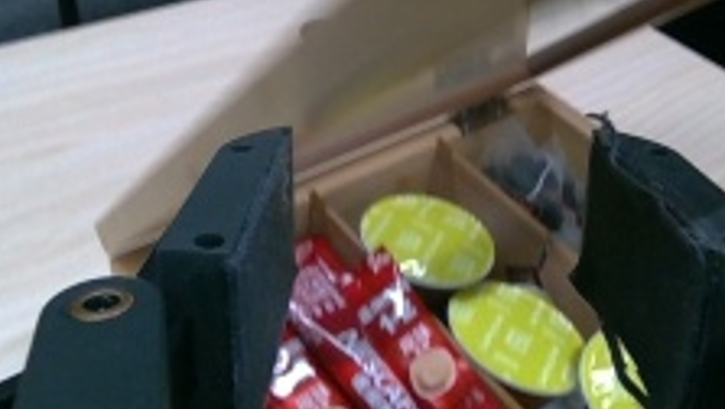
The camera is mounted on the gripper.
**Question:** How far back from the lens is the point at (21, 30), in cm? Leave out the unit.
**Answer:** 156.6

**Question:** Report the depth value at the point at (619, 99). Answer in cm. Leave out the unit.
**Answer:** 49.0

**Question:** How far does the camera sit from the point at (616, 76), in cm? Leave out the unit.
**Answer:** 51.1

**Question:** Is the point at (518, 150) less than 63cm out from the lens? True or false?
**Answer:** True.

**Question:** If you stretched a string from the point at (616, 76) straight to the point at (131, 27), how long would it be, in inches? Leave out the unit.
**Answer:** 13.8

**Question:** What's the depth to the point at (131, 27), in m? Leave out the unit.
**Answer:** 0.490

